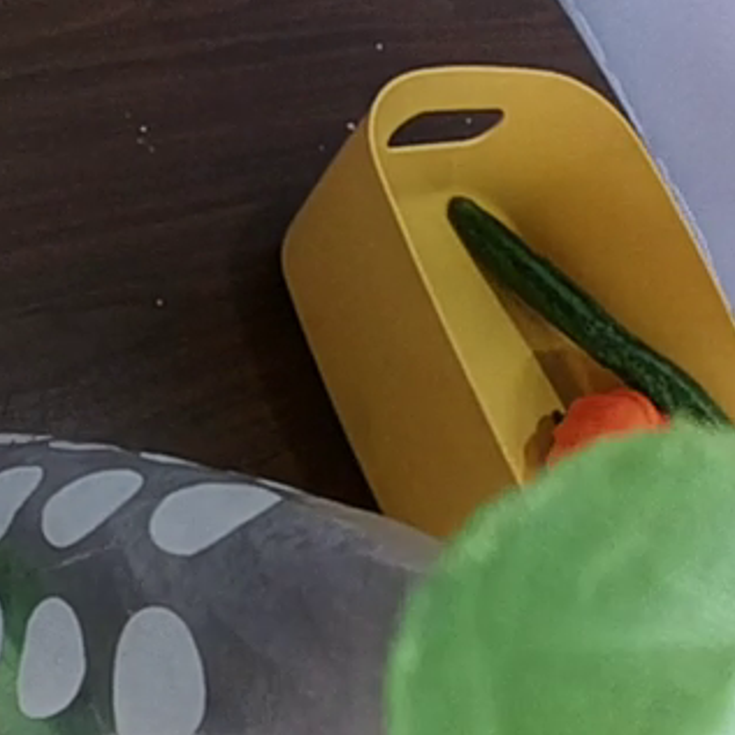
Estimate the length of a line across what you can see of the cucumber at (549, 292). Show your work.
True size ≈ 20.4 cm
Opposite edges: (448, 210), (707, 421)
Apparent size = √((707 - 448)² + (421 - 210)²) = 334 px
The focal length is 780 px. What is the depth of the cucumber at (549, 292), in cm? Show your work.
Distance from the camera = focal length × true size / apparent size = 780 × 20.4 / 334 = 47.6 cm
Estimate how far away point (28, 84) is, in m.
0.33
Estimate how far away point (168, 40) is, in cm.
39.1
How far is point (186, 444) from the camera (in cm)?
33.5
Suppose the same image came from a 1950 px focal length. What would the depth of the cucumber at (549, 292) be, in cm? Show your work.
Distance from the camera = focal length × true size / apparent size = 1950 × 20.4 / 334 = 119.1 cm
